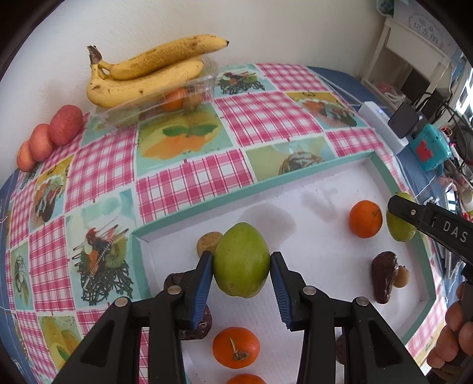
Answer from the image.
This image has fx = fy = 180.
Could you tell me the width of the green pear-shaped fruit located at x=241, y=257? I need it in cm. Digits only. 3.5
how far away is the green pear-shaped fruit located at x=241, y=257 from the camera in this shot
I need it in cm. Digits only. 10.4
